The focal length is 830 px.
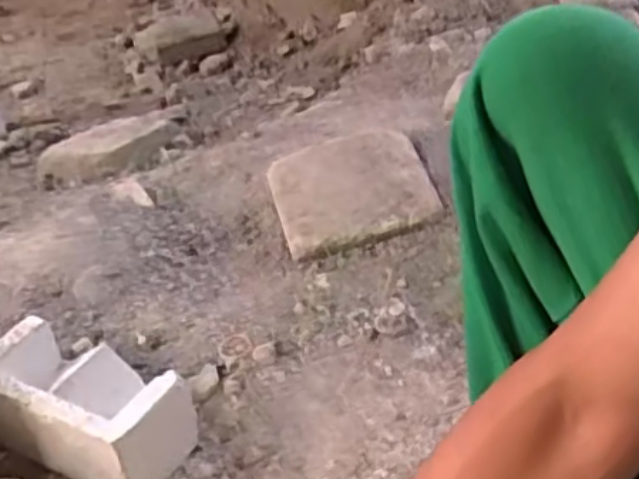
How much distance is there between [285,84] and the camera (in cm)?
180.3

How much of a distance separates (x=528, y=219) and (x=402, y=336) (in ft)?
1.65

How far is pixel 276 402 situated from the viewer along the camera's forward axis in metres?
0.89

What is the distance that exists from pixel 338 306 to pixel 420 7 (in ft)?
2.78

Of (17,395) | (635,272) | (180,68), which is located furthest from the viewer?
(180,68)

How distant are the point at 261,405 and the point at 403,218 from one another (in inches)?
11.69

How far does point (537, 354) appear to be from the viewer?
1.232 feet

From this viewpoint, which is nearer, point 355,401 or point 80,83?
point 355,401

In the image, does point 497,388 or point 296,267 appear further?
point 296,267

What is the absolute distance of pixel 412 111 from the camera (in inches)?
50.39

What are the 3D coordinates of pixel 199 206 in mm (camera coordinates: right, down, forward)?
(-165, -45, 1195)

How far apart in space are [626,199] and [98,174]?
3.835 ft

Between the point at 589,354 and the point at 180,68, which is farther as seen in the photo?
the point at 180,68

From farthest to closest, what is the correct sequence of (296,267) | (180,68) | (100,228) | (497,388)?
(180,68)
(100,228)
(296,267)
(497,388)

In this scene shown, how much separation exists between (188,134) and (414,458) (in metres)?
1.00

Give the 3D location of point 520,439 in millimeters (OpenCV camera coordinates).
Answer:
(90, 91, 364)

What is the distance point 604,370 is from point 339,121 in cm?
100.0

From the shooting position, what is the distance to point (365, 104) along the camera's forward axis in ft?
4.53

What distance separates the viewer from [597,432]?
35.2 centimetres

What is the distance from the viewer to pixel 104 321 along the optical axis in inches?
39.40

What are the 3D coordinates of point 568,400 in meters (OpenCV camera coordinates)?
(0.110, 0.071, 0.356)

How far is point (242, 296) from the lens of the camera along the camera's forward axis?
1.01 metres

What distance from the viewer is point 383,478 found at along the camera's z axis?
792 mm
